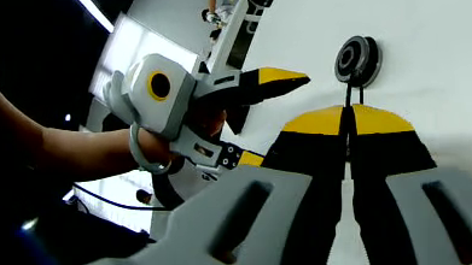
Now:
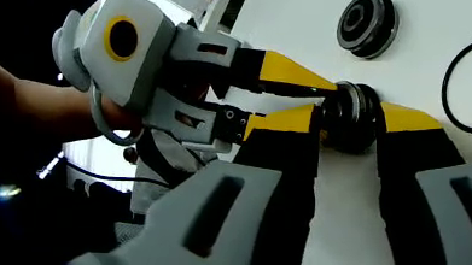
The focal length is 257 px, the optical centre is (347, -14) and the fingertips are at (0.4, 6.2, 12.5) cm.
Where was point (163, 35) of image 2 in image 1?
[188, 83]
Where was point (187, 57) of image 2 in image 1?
[207, 92]
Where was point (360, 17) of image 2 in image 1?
[351, 56]
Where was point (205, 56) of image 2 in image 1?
[220, 85]
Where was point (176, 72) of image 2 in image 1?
[198, 109]
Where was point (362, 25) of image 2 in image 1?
[353, 63]
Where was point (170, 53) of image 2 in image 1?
[194, 95]
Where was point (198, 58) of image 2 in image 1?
[215, 89]
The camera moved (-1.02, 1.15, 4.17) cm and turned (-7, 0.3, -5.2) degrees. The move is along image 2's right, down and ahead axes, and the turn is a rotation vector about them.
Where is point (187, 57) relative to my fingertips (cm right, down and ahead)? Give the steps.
In image 1: (207, 92)
Lens distortion: too large to triangulate
Estimated depth ≈ 14.6 cm
Right of the camera ≈ -10.9 cm
Down from the camera ≈ 4.9 cm
Offset = (right, down, depth) - fingertips = (-10.9, 4.9, 14.6) - (0.4, 6.2, 12.5) = (-11.3, -1.3, 2.1) cm
Between the fingers? no
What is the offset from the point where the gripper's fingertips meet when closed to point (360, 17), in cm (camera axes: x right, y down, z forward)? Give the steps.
In image 1: (351, 56)
Lens distortion: small
With the camera's turn undone = (351, 56) rotated by (7, -0.3, 5.2) degrees = (345, 23)
Shift in x = 345 - 360 = -15 px
Pixels from centre = 345 - 347 = -2 px
Depth = (focal length · move right - pixels from centre · move ahead) / shift = (257 · (-1.02) - (-2) · 4.17) / (-15) = (-262.14 - (-8.34)) / (-15) = -253.8 / (-15) = 16.9 cm
Right of the camera = (x - centre x) · depth / focal length = (360 - 347) · 16.9 / 257 = 0.9 cm
Down from the camera = (y - centre y) · depth / focal length = (17 - (-14)) · 16.9 / 257 = 2.0 cm
Offset = (right, down, depth) - fingertips = (0.9, 2.0, 16.9) - (0.4, 6.2, 12.5) = (0.5, -4.2, 4.4) cm
Between the fingers? no
